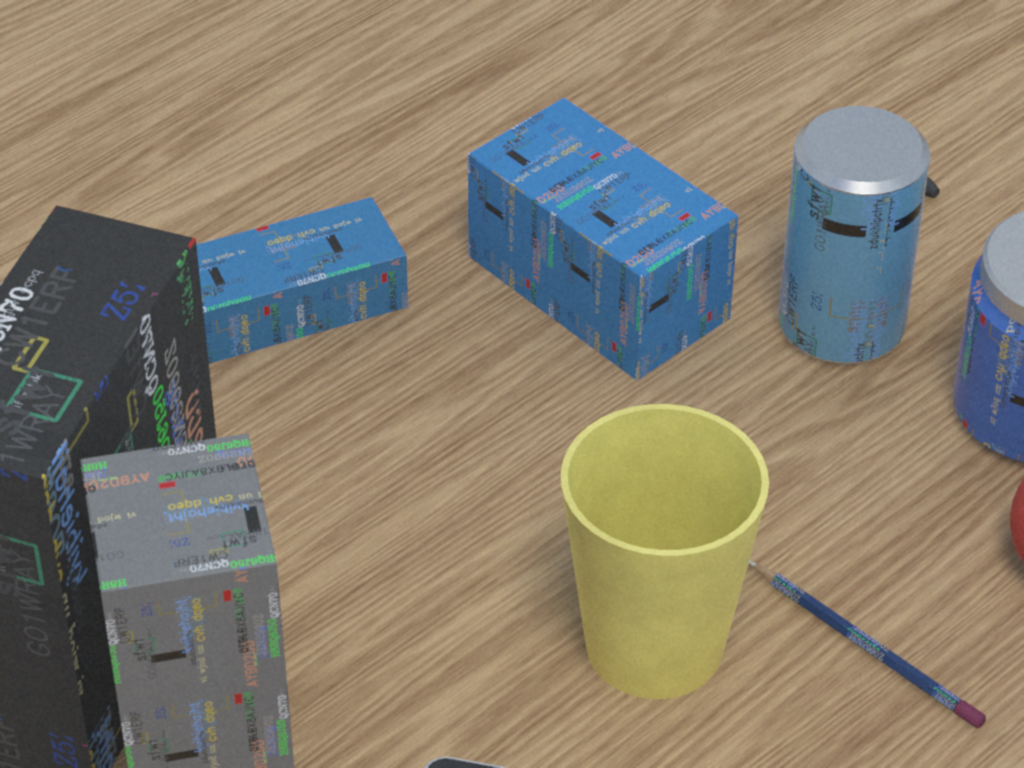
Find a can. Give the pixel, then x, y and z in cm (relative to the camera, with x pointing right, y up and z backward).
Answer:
(852, 233), at (16.6, 7.3, -135.3)

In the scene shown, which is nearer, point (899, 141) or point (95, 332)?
point (95, 332)

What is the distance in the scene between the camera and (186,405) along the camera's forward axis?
1.220 meters

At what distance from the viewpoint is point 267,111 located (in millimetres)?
1564

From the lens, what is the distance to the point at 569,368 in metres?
1.419

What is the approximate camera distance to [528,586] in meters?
1.314

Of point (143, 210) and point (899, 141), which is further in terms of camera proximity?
point (143, 210)

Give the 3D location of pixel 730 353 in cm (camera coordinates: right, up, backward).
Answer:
(11.2, 1.6, -142.7)

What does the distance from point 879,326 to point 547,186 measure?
0.182 meters

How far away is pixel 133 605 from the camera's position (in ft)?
3.454

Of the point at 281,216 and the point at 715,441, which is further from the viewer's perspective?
the point at 281,216

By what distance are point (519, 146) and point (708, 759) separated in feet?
1.167

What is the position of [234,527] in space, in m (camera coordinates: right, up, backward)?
(-0.106, -0.055, -1.066)

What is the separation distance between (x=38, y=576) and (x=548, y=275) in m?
0.388

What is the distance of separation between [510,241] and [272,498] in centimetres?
19.3

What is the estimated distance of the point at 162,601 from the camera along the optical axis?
41.52 inches

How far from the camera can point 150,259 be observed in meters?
1.171

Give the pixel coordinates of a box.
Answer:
[601, 237]

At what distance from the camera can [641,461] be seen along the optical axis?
1256 millimetres
